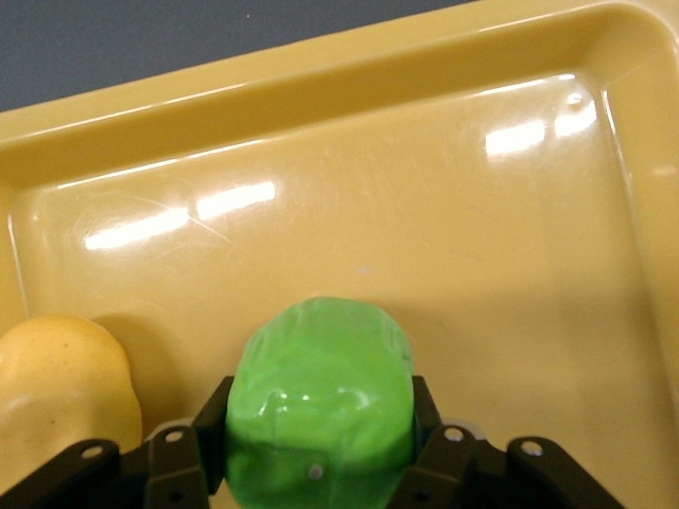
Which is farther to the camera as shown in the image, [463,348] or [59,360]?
[463,348]

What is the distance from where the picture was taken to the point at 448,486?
0.086m

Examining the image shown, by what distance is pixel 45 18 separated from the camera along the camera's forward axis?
0.659 feet

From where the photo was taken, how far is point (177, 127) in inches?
7.05

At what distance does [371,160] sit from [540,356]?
0.118m

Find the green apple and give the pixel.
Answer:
(319,403)

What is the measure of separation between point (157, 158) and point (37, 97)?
7.1 cm

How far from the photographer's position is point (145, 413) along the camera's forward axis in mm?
193

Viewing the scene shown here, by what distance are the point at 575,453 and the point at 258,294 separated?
161 mm

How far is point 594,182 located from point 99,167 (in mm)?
229

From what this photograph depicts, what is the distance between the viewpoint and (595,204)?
0.606 feet

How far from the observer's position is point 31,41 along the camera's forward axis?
0.201 m

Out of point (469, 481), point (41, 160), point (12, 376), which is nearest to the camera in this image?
point (469, 481)

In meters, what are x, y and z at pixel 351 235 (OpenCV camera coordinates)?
(0.004, -0.009, 0.190)

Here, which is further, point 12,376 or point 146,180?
point 146,180

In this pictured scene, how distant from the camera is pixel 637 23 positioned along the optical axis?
0.164 m

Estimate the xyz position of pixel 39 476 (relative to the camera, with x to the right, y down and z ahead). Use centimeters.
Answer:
(-7.3, 5.3, 9.9)

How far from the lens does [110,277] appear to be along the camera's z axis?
195mm
